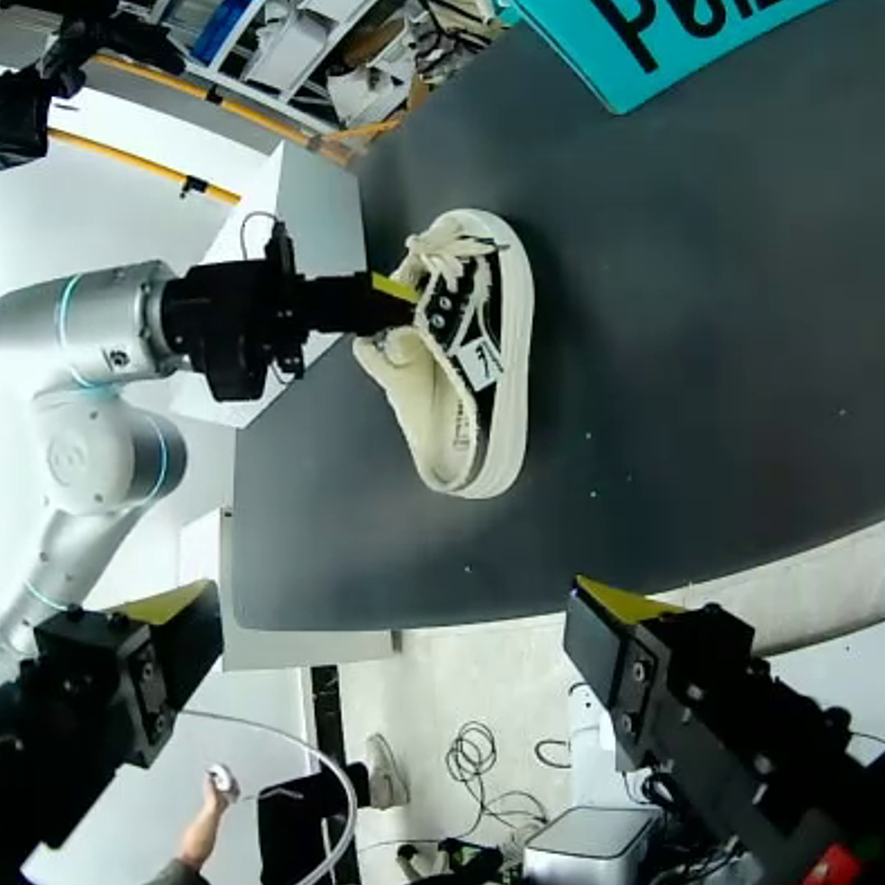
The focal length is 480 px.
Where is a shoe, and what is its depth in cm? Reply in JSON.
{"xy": [450, 371], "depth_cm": 32.6}
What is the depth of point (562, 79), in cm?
38.7
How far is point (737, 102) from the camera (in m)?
0.23
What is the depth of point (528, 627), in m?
1.08
